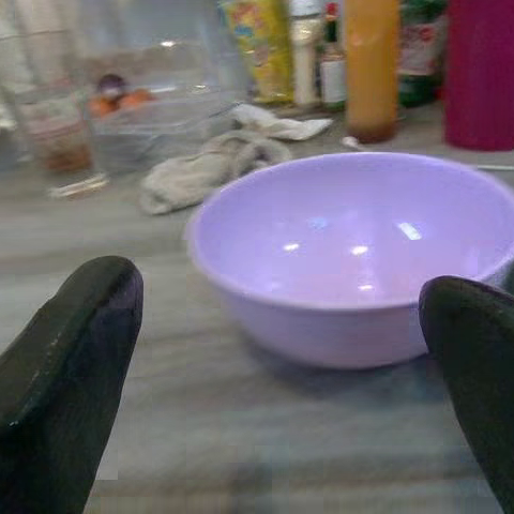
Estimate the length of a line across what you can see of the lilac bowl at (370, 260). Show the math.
True span ~ 11.4 cm
Edges: (193, 260), (511, 260)
Span in pixels = 511 - 193 = 318 px
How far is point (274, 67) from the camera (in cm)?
58.5
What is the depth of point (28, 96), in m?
0.392
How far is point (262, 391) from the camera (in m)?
0.191
